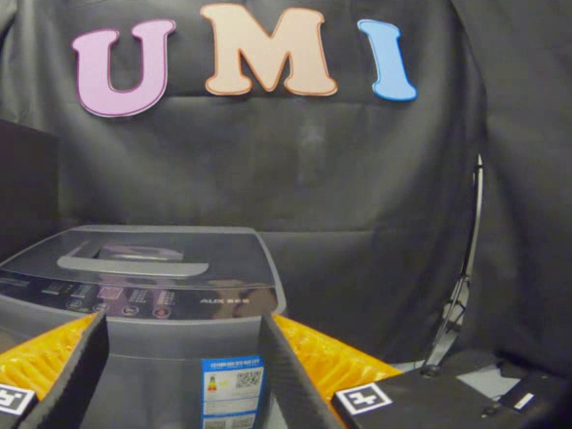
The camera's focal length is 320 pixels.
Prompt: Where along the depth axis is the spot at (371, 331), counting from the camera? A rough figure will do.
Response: Depth: 35 inches.

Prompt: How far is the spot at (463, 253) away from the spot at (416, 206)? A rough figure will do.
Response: Estimated: 11 inches.

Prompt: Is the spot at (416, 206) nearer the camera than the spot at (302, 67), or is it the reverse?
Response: The spot at (302, 67) is the nearer one.

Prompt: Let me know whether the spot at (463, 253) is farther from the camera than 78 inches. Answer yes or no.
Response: no

